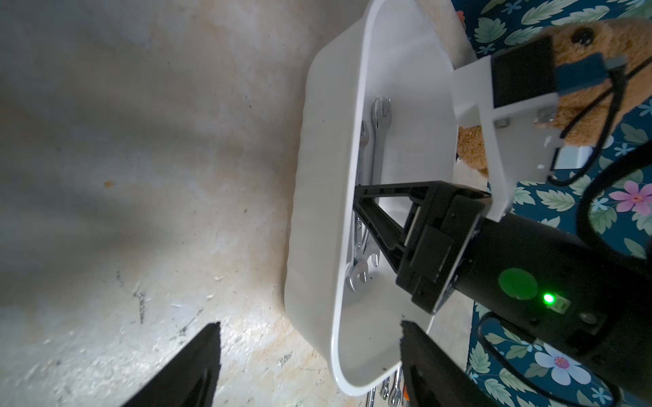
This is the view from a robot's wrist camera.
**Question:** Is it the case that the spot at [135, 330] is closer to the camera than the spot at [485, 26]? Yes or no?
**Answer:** yes

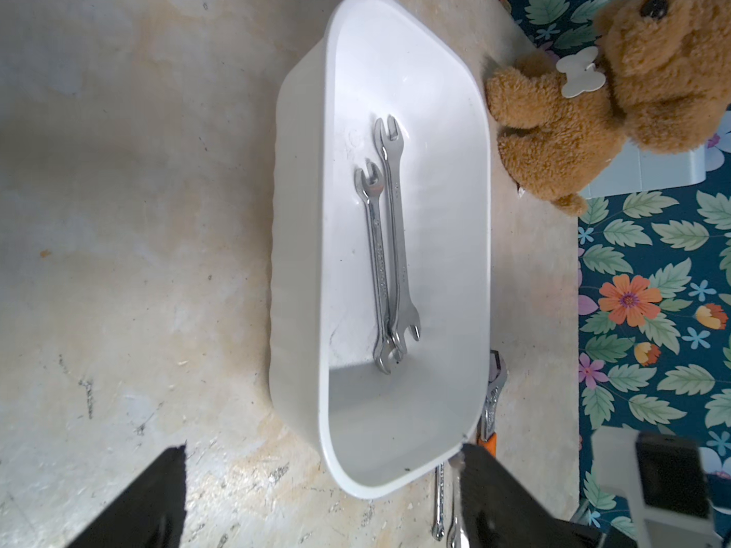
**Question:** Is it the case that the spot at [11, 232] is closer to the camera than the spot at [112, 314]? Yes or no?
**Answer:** yes

